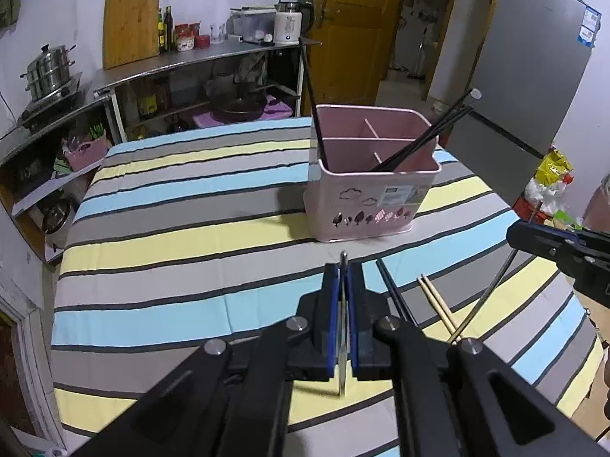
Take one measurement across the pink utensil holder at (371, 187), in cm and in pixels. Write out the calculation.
Real size ~ 17.1 cm
Opposite edges: (369, 238), (376, 106)
Apparent size = sqrt((376 - 369)**2 + (238 - 106)**2) = 132 px
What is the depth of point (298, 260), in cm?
30.3
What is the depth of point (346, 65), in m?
1.700
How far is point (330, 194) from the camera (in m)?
0.283
